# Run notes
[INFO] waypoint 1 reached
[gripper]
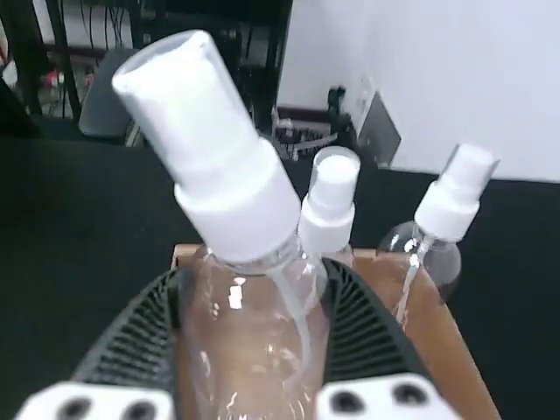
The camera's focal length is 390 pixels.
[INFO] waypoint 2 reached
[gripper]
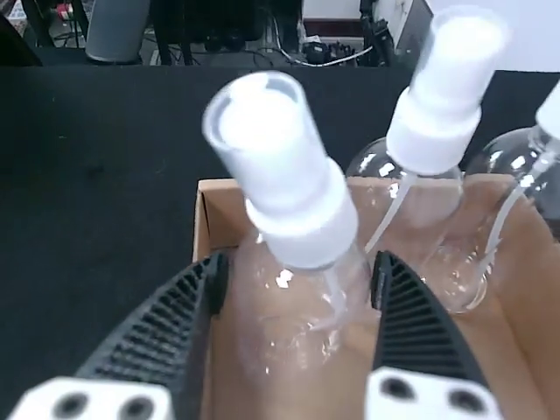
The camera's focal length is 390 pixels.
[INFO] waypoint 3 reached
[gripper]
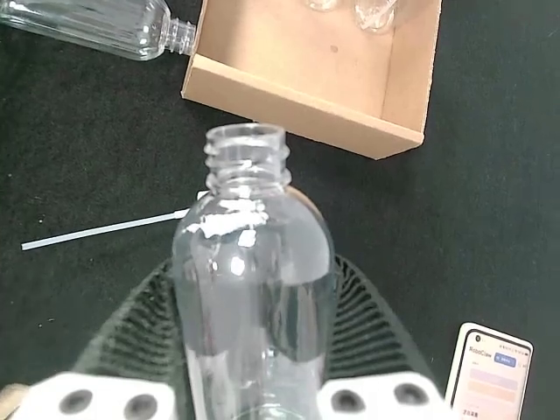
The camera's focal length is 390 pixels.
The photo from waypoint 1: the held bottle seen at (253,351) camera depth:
4 in
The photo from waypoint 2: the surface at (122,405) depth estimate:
3 in
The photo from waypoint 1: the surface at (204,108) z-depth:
3 in
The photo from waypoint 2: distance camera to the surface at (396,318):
4 in
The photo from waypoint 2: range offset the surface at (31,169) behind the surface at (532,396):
3 in
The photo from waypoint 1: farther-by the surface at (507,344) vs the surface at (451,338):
2 in
